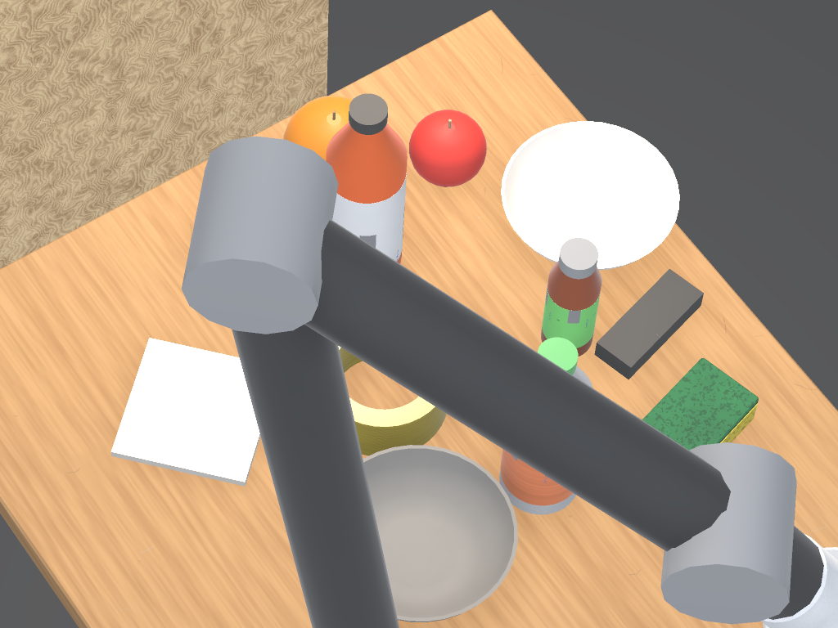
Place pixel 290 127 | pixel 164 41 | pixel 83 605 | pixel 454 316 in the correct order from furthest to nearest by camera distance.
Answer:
pixel 164 41 > pixel 290 127 > pixel 83 605 > pixel 454 316

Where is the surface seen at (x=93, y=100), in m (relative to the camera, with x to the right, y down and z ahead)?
(-0.309, -0.203, 2.845)

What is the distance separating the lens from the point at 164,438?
7.740ft

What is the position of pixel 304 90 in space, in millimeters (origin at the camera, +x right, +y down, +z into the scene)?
(-117, -229, 3061)

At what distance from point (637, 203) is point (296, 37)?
0.60 meters

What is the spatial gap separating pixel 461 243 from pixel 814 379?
838mm

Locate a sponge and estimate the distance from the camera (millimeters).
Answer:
(704, 408), 2363 millimeters

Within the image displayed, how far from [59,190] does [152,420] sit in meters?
0.61

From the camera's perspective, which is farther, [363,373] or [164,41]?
[164,41]

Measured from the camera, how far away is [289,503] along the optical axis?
5.629 ft

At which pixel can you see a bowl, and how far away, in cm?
[439, 530], 232.8 cm

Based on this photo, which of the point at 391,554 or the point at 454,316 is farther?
the point at 391,554

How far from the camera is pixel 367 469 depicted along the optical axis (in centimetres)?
232.5

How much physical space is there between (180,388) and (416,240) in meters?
0.24

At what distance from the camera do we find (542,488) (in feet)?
7.57

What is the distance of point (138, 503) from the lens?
2.34m

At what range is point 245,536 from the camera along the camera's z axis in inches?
91.49

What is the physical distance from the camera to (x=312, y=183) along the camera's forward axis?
151.2cm

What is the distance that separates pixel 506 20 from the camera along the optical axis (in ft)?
11.31
